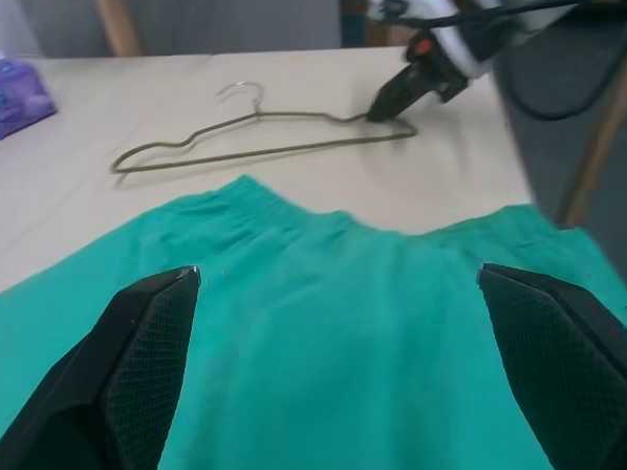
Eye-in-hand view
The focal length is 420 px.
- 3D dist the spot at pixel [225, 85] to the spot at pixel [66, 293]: 34.1 cm
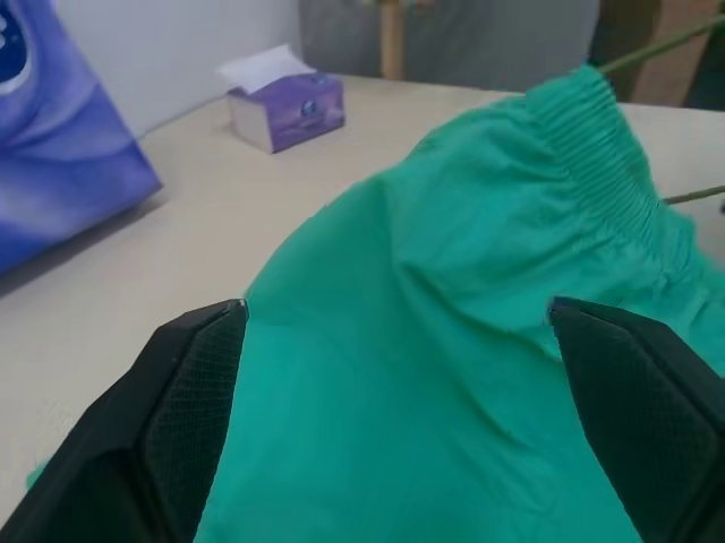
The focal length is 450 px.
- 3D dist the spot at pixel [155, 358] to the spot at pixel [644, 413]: 7.9 cm
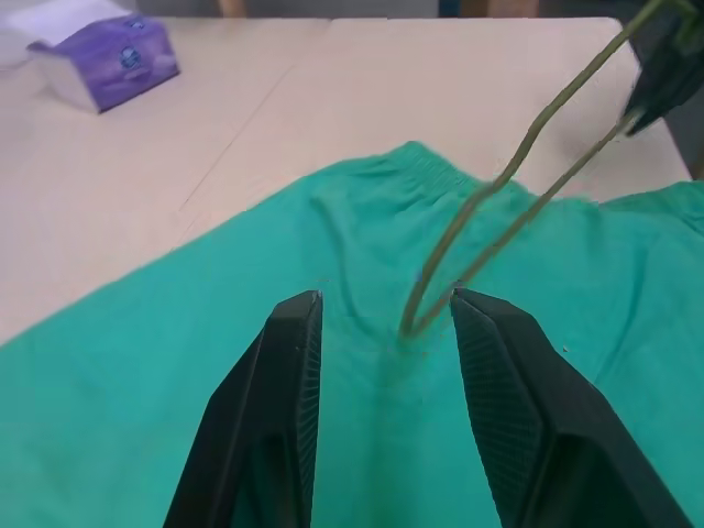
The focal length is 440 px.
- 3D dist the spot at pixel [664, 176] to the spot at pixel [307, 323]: 34.4 cm
